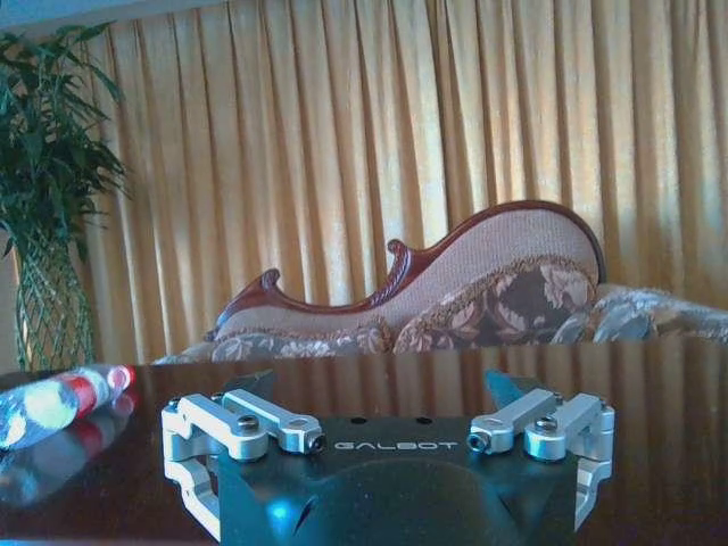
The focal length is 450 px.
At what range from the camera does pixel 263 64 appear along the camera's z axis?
2.414m

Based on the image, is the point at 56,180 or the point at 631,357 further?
the point at 56,180

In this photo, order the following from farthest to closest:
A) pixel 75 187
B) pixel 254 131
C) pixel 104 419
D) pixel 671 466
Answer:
1. pixel 254 131
2. pixel 75 187
3. pixel 104 419
4. pixel 671 466

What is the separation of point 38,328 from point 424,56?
227.3 centimetres

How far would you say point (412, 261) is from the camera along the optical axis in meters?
1.892

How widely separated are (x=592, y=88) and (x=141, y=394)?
7.922 feet

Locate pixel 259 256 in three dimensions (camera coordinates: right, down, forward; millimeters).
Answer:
(-559, -110, 2518)

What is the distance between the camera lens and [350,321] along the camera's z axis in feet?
6.025

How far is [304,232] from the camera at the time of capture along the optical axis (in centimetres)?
246.0

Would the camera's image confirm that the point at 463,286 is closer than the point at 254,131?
Yes

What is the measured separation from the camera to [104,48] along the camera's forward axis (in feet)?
8.319

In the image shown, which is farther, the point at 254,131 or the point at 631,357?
the point at 254,131

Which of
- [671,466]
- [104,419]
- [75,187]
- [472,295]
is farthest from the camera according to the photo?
[75,187]

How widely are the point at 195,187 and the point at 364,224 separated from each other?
1.002 metres

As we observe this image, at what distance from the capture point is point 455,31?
226.7cm

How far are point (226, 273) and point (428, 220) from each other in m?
1.177

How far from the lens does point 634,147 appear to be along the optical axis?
2189 millimetres

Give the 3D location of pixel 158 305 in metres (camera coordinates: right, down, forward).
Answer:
(-1.183, 0.175, 2.621)

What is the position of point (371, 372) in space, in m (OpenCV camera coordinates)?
(0.017, 0.134, 0.615)

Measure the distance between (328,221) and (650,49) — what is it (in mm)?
1799

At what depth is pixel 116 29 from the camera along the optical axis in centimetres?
251.1

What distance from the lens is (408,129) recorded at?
91.72 inches

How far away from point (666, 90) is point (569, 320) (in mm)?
1530
